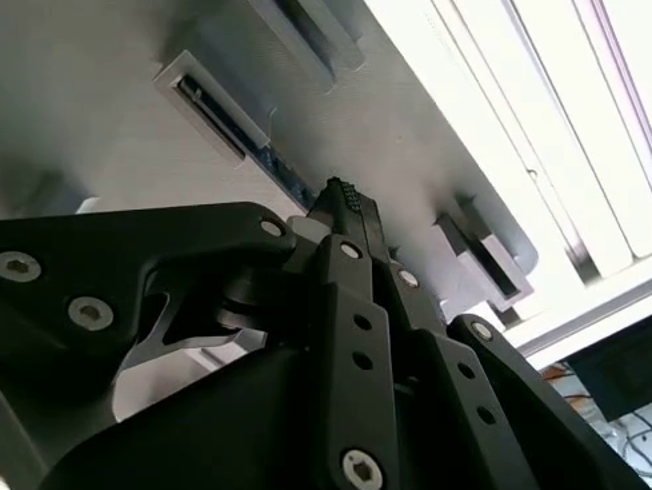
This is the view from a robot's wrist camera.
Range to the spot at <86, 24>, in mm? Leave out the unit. 158
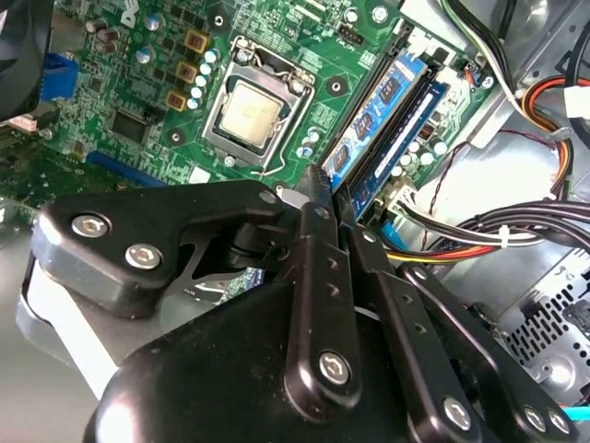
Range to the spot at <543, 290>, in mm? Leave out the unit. 291
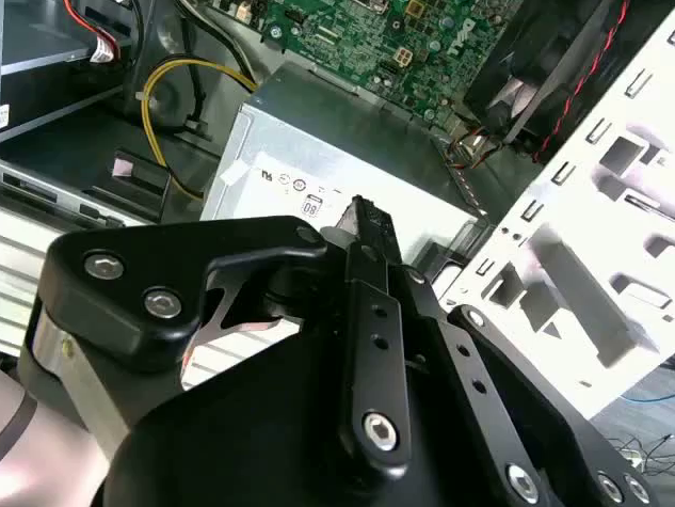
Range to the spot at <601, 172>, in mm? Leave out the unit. 363
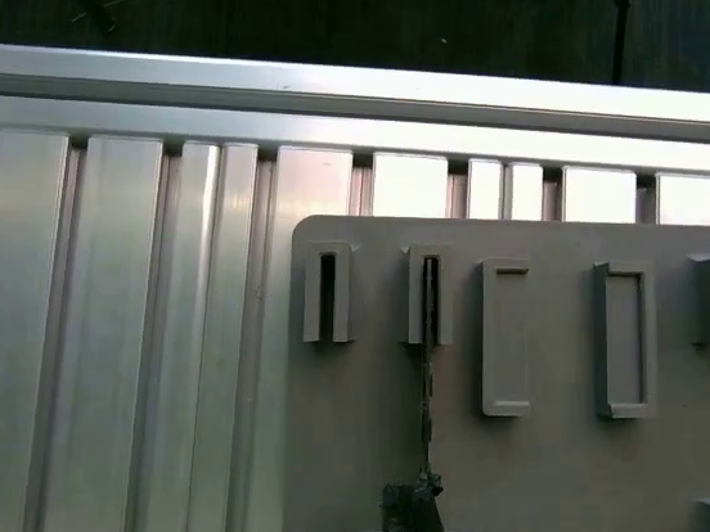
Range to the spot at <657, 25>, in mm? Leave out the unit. 1101
